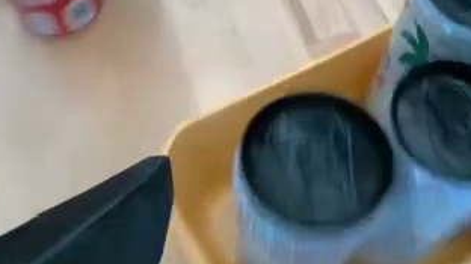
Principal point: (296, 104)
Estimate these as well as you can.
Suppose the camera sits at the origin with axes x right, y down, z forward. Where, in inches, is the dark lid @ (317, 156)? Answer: 0.3, 0.8, 7.0
